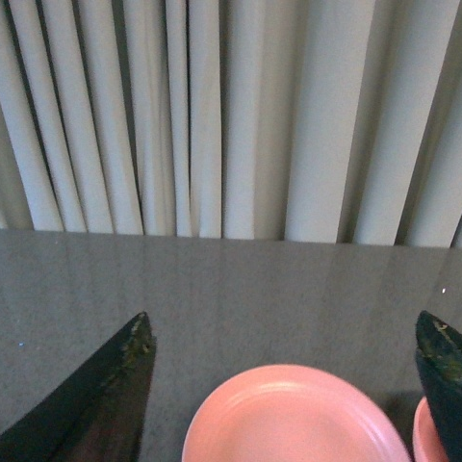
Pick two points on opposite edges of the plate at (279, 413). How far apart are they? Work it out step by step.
Actual size ≈ 17.8 cm
Edge pixels: (196, 413), (383, 413)
Apparent size = 383 - 196 = 187 px
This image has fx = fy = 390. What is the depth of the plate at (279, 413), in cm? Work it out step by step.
Depth = focal length × actual size / apparent size = 390 × 17.8 / 187 = 37.1 cm
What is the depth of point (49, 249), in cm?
64.5
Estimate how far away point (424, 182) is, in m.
0.666
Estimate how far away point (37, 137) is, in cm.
60.2
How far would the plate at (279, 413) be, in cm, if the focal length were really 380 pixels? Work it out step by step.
Depth = focal length × actual size / apparent size = 380 × 17.8 / 187 = 36.2 cm
